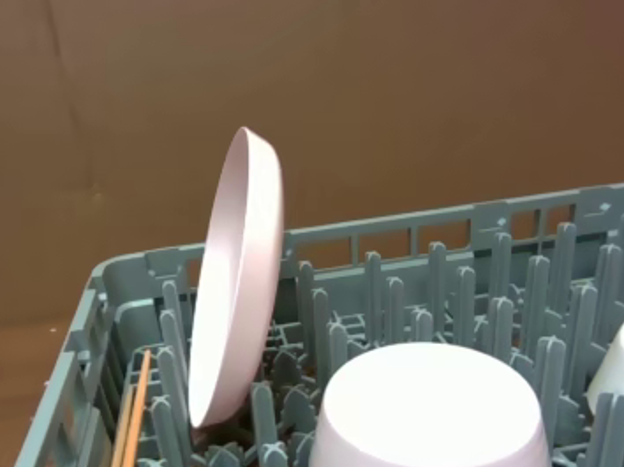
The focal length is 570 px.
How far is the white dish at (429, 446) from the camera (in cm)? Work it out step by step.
Actual size ≈ 10.4 cm
Edges: (312, 450), (547, 450)
Apparent size = 547 − 312 = 235 px
Distance = focal length × actual size ÷ apparent size = 570 × 10.4 ÷ 235 = 25.2 cm
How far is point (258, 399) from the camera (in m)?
0.300
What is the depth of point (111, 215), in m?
0.597
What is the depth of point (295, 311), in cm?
50.3
